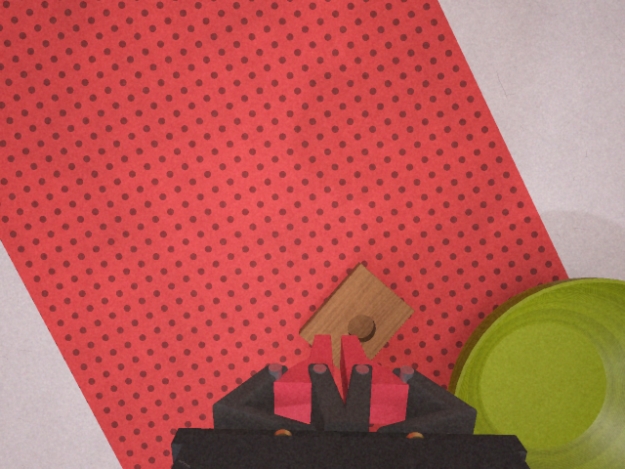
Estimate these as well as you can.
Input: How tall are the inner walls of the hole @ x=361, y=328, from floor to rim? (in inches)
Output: 0.3 inches
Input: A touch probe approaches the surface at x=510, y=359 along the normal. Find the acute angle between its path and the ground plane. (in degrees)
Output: 90 degrees
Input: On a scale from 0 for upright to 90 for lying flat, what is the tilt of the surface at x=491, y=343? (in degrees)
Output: 63 degrees
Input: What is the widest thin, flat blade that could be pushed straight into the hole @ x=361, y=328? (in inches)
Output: 0.7 inches
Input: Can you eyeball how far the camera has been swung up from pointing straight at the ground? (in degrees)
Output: 2 degrees
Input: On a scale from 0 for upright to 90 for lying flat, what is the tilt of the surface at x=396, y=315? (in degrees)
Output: 90 degrees
